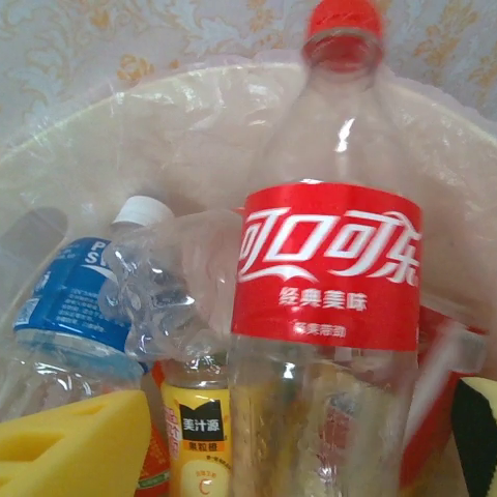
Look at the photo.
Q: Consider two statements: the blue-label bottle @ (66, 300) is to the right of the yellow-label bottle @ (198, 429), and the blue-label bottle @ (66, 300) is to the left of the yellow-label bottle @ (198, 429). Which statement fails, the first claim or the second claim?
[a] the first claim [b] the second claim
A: a
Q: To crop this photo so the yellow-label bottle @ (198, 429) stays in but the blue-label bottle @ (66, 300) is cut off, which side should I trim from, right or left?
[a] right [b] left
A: b
